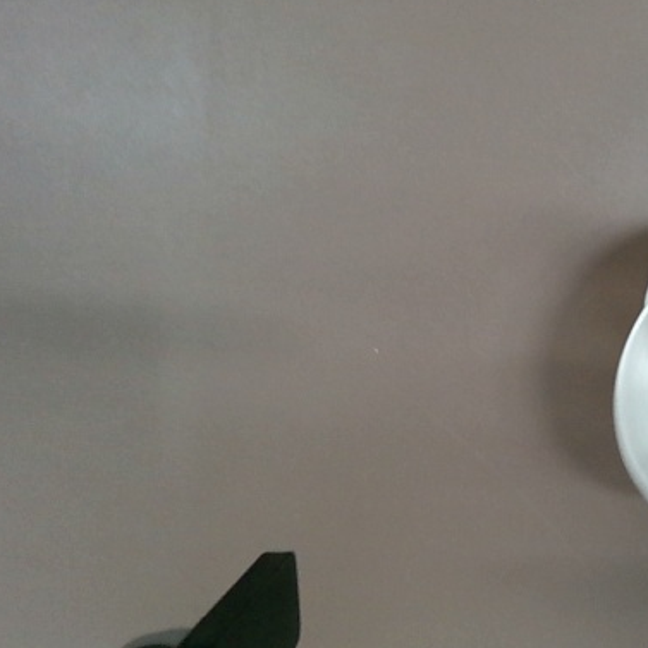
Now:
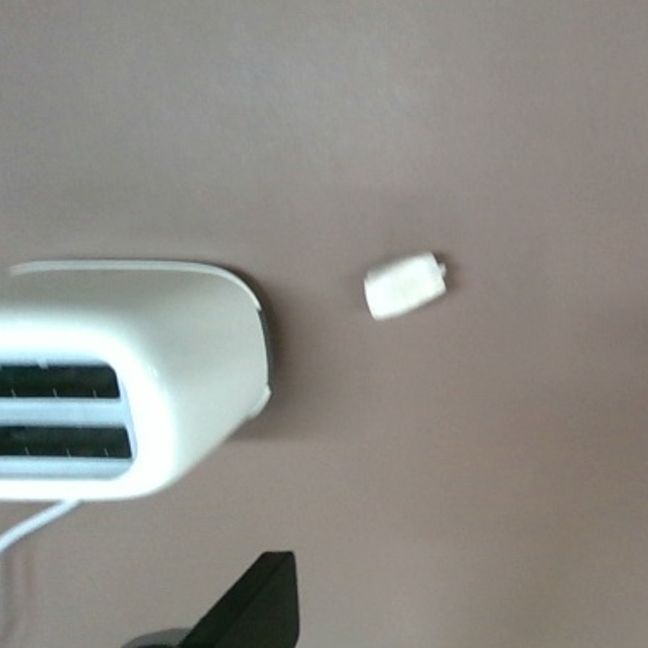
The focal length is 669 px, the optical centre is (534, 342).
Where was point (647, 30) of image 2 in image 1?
[287, 68]
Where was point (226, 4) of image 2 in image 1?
out of view
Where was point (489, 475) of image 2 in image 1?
[74, 606]
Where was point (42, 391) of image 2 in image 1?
out of view
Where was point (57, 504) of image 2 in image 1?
out of view
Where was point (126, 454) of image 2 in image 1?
out of view
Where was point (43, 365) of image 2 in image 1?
out of view
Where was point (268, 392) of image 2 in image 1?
out of view
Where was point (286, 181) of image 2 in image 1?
out of view
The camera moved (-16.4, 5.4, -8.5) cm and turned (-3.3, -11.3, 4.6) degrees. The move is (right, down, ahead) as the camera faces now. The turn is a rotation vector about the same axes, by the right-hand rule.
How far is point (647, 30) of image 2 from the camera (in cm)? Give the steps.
Same point in image 1: (287, 68)
Lens distortion: small
With the camera's turn undone = (287, 68) rotated by (3.3, 11.3, -4.6) degrees = (403, 53)
Disparity in x = 403 − 647 = -244 px
Pixels from centre = 403 − 534 = -131 px
Depth = (focal length × move right − pixels from centre × move ahead) / disparity = (669 × (-16.4) − (-131) × (-8.5)) / (-244) = (-10971.6 − 1113.5) / (-244) = -12085.1 / (-244) = 49.5 cm
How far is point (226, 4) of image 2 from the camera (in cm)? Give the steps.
Same point in image 1: out of view, so can't triangulate
Depth ≈ 48.7 cm
